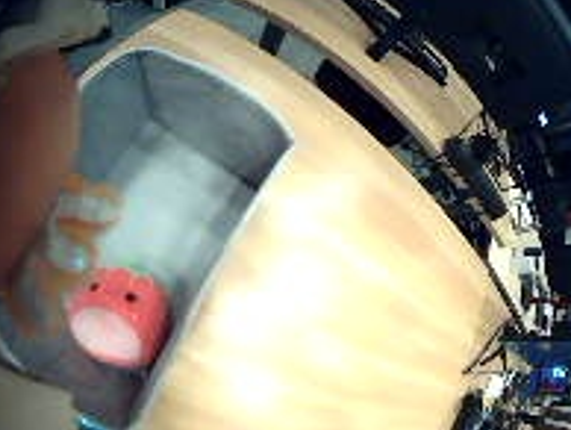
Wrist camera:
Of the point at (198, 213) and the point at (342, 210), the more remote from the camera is the point at (342, 210).
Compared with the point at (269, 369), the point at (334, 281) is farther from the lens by 7 centimeters.
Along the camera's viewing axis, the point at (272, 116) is 21 centimeters out.
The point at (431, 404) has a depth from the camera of 38 centimeters.
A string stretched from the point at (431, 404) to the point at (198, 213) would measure 73 centimeters.
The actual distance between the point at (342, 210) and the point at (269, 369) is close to 30 centimeters.
